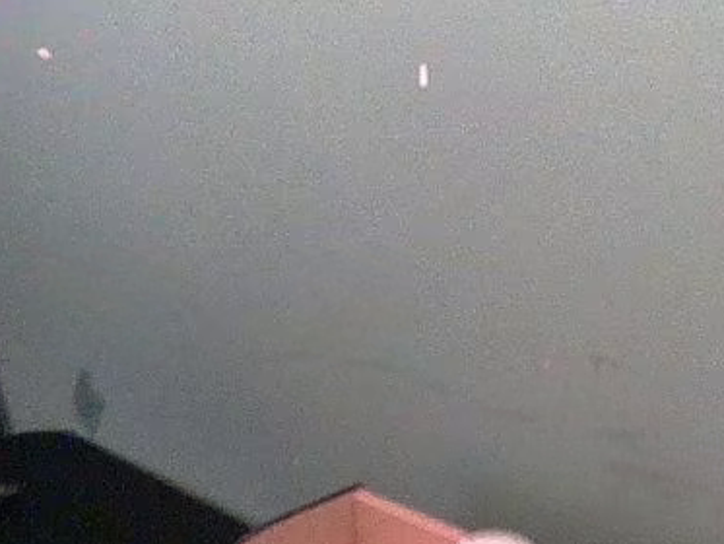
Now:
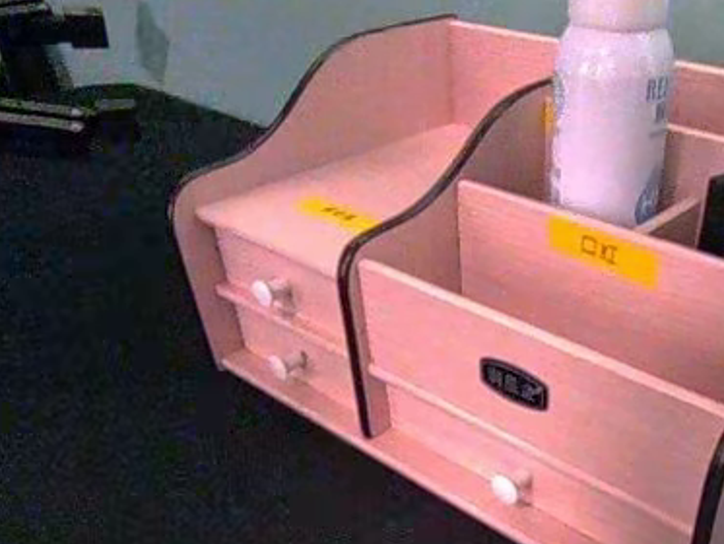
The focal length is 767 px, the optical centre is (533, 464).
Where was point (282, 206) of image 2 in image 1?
out of view
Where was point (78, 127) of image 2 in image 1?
out of view
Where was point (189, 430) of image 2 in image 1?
out of view
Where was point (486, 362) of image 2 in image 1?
out of view
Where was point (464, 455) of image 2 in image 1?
out of view
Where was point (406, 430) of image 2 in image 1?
out of view
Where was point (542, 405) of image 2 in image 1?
out of view
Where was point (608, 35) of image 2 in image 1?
out of view
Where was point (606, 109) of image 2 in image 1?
out of view
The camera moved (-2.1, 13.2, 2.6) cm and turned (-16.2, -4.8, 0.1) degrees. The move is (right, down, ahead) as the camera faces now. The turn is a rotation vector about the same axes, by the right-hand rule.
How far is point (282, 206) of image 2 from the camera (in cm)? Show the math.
Match in image 1: out of view, so can't triangulate
Depth ≈ 34.7 cm
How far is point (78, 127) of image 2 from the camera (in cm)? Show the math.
Match in image 1: out of view, so can't triangulate
Depth ≈ 34.7 cm
